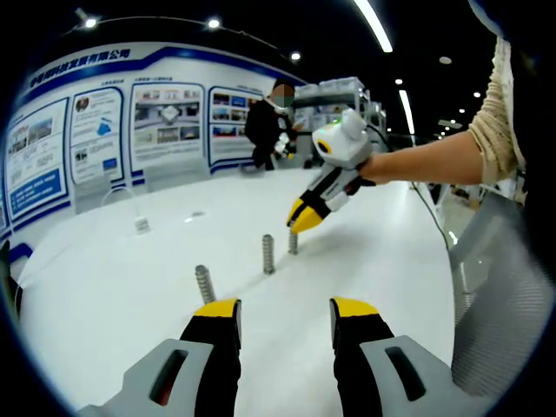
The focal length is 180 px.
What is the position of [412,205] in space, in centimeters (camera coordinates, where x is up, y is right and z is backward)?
(2.9, 49.3, -57.5)

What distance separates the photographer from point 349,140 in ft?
0.757

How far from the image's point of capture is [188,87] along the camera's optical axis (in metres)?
1.621

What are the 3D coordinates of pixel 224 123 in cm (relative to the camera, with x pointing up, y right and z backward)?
(118.0, -76.1, -215.4)

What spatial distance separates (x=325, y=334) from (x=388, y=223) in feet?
1.185

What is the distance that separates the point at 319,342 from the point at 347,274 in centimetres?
12.1

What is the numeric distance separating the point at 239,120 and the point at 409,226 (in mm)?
2505

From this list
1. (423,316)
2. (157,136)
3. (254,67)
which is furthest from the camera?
(254,67)

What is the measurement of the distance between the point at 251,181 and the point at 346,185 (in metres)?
0.799

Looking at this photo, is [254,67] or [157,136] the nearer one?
[157,136]

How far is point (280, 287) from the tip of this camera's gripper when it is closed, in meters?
0.116

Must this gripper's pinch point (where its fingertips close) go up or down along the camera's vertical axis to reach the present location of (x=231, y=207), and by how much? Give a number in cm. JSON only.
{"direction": "up", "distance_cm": 7.6}

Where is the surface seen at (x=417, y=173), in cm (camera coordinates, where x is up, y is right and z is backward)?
(6.0, 20.4, -22.0)

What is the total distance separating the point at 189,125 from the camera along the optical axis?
5.954 ft

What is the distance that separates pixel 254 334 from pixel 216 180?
41.14 inches

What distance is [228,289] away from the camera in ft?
0.711

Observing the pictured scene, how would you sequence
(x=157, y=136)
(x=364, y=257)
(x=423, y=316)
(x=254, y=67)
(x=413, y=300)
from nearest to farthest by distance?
(x=423, y=316) < (x=413, y=300) < (x=364, y=257) < (x=157, y=136) < (x=254, y=67)

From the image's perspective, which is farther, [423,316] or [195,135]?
[195,135]

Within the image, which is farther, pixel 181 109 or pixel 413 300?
pixel 181 109

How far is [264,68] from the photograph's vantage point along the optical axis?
2303 millimetres

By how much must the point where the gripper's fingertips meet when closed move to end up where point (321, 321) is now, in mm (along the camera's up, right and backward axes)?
(-57, 38, -54)

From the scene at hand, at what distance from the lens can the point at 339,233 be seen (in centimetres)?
37.5

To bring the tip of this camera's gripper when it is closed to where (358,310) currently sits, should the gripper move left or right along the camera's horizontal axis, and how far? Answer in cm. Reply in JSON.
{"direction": "right", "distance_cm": 3.9}

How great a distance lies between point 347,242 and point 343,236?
2.5cm

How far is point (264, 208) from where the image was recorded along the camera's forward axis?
530mm

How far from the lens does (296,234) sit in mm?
291

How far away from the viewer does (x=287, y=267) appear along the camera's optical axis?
0.268 metres
